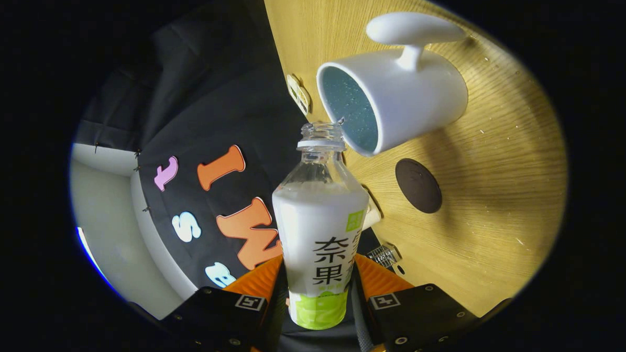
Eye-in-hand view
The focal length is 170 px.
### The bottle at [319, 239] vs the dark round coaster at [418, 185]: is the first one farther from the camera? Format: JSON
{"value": false}

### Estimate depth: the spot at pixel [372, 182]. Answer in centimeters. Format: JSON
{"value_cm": 40.2}

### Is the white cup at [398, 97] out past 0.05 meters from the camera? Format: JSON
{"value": true}

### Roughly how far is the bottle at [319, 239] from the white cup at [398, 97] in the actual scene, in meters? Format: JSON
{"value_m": 0.089}

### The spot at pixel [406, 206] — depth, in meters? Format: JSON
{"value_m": 0.282}

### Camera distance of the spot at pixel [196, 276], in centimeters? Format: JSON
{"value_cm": 75.2}

